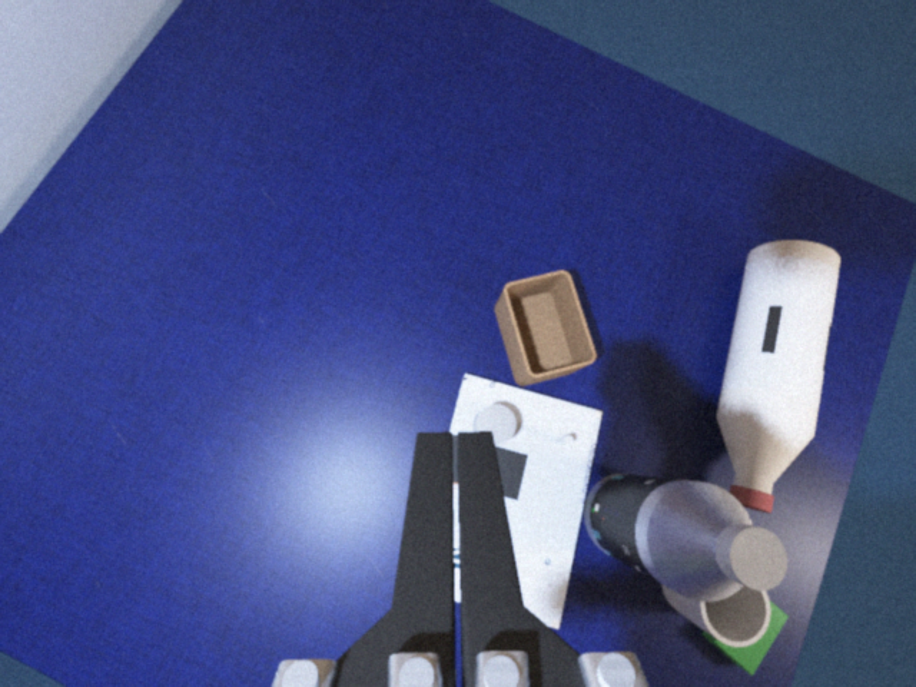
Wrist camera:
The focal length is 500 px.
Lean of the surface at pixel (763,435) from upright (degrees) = 51
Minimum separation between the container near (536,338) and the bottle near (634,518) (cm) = 9
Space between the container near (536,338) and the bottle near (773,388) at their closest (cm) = 12
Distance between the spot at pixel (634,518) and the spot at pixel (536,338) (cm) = 17
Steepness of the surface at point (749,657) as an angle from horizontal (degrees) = 1
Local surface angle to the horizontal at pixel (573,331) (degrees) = 90
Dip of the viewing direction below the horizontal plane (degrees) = 77
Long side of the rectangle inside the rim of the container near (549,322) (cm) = 7
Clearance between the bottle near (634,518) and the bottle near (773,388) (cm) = 4
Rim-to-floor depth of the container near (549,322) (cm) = 5
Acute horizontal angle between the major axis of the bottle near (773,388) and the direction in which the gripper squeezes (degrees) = 71
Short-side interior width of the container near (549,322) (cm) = 5
